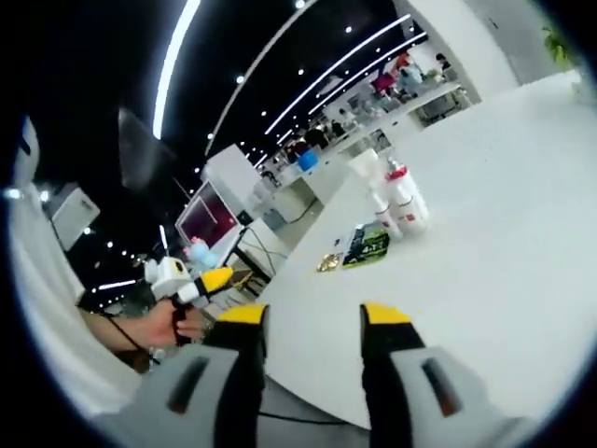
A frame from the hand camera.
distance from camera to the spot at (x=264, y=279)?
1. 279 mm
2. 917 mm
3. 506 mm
2
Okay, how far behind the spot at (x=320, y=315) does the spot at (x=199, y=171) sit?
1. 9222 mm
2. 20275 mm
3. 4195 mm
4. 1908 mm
3
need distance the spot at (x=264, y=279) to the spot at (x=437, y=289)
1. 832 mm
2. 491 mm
1
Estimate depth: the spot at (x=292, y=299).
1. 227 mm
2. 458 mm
2
